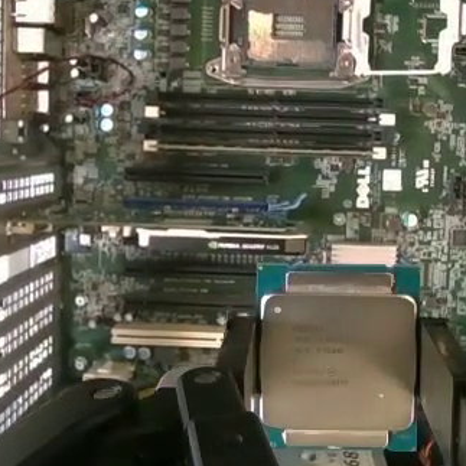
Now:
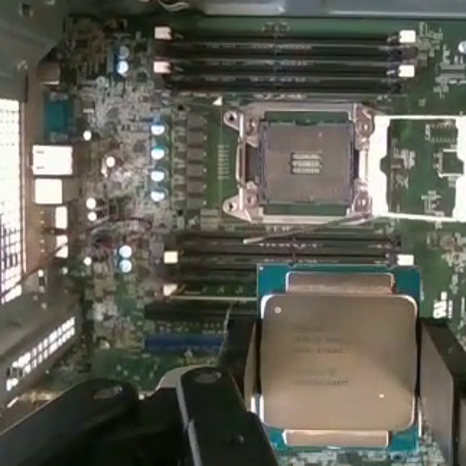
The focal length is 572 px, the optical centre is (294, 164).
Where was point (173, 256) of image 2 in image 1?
[154, 111]
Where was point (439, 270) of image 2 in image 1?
[421, 138]
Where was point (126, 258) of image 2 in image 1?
[107, 117]
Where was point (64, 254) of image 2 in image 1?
[44, 110]
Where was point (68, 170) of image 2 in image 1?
[50, 19]
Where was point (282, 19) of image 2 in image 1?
out of view
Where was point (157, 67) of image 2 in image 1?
out of view
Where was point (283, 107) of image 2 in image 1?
out of view
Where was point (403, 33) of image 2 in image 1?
out of view
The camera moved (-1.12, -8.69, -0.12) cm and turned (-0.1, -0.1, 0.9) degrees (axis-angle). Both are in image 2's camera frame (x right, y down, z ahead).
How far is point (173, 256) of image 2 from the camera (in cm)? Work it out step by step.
Match in image 1: (154, 111)
Lens distortion: small
With the camera's turn undone = (154, 111) rotated by (0.1, 0.1, -0.9) degrees = (154, 112)
Shift in y = 112 − 256 = -144 px
Pixels from centre = 112 − 164 = -52 px
Depth = (focal length × move down − pixels from centre × move ahead) ÷ shift = (572 × (-8.69) − (-52) × (-0.12)) ÷ (-144) = (-4970.68 − 6.24) ÷ (-144) = -4976.92 ÷ (-144) = 34.6 cm
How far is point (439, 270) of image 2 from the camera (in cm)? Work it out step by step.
Match in image 1: (421, 138)
Lens distortion: small
With the camera's turn undone = (421, 138) rotated by (0.1, 0.1, -0.9) degrees = (422, 135)
Shift in y = 135 − 270 = -135 px
Pixels from centre = 135 − 164 = -29 px
Depth = (focal length × move down − pixels from centre × move ahead) ÷ shift = (572 × (-8.69) − (-29) × (-0.12)) ÷ (-135) = (-4970.68 − 3.48) ÷ (-135) = -4974.16 ÷ (-135) = 36.8 cm
